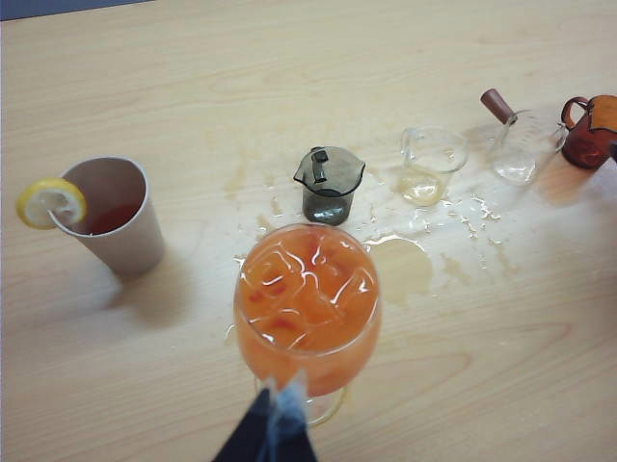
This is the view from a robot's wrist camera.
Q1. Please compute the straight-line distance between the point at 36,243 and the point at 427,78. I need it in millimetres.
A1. About 481 millimetres

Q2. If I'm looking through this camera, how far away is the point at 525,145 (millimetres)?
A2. About 512 millimetres

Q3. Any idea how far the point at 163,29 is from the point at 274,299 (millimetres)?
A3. About 528 millimetres

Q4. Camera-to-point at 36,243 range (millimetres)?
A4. About 419 millimetres

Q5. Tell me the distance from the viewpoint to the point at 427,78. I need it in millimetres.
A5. About 563 millimetres

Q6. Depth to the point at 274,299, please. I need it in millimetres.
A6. About 195 millimetres

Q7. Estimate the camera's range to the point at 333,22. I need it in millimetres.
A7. About 611 millimetres

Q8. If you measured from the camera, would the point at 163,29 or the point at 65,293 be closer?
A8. The point at 65,293

